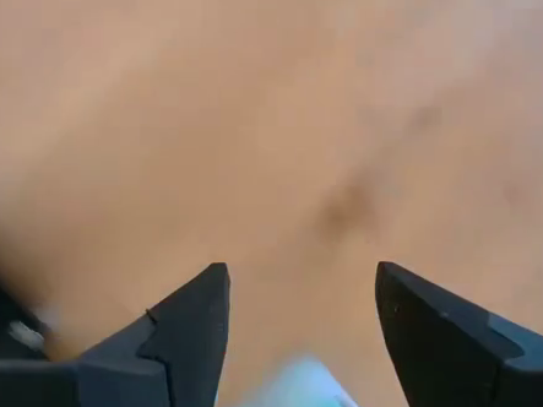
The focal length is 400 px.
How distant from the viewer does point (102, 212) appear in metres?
0.242

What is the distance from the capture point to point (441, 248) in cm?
28.9

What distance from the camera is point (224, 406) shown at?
0.882 ft

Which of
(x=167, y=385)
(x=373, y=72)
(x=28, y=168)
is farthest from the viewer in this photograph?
(x=373, y=72)

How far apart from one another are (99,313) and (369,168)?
20.1 cm

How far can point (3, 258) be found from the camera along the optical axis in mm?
233

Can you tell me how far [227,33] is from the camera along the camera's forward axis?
0.806ft

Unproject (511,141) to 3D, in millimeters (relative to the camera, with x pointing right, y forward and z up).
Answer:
(173, 291, 45)

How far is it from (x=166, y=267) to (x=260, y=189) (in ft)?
0.260

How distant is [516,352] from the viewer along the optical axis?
61 millimetres

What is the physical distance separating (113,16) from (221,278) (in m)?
0.204

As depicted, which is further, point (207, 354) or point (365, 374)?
point (365, 374)

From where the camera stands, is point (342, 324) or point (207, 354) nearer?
point (207, 354)

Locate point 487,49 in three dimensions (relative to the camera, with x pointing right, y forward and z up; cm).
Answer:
(14.9, 28.0, 10.6)

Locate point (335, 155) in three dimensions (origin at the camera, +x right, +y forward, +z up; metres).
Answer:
(0.042, 0.267, 0.032)

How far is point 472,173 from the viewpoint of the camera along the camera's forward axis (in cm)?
28.7

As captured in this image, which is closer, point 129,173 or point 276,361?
point 129,173

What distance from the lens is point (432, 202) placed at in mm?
284

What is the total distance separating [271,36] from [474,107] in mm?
151

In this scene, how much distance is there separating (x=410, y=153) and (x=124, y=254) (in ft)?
0.662

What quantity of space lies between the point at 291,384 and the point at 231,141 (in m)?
0.174

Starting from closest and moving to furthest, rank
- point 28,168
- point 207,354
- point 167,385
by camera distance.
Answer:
point 167,385, point 207,354, point 28,168

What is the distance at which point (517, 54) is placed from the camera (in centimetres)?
28.4
